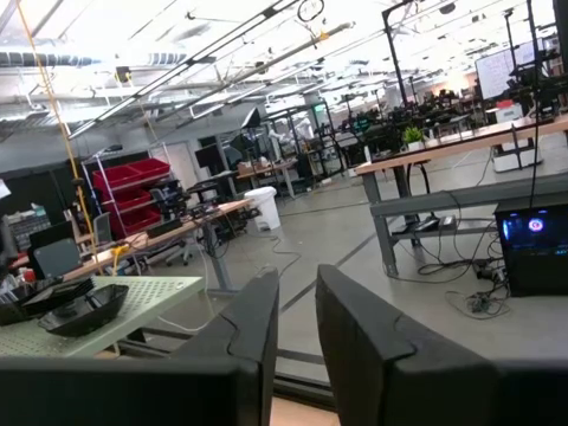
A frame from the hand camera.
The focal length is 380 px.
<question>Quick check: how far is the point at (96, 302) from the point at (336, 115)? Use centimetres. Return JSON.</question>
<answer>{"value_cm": 507.1}</answer>
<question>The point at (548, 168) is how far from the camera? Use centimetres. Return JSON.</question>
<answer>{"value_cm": 252.3}</answer>
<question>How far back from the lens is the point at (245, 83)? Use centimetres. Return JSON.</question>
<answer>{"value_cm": 496.3}</answer>
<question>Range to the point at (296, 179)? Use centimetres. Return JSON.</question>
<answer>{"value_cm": 541.3}</answer>
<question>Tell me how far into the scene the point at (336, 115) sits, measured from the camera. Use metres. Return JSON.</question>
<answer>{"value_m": 5.178}</answer>
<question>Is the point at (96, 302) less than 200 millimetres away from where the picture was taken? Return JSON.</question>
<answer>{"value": false}</answer>
